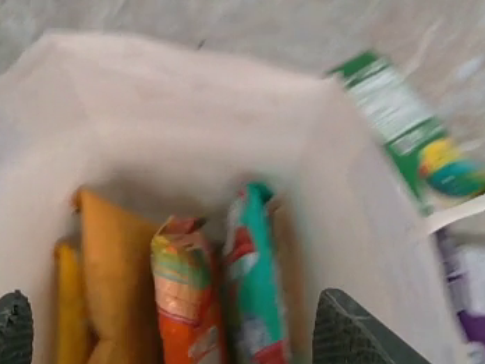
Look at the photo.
Is 5 inches more than the distance from the fingertips to the bag seen at (148, 120)?
A) Yes B) No
-> B
Tell me which way, left or right, the TCP should go for the green packet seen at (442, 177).
A) right B) left
-> A
What is the depth gap between the gripper fingertips and the green packet, along the approach direction only?
A) 28.3 inches B) 11.1 inches C) 17.7 inches D) 45.2 inches
-> B
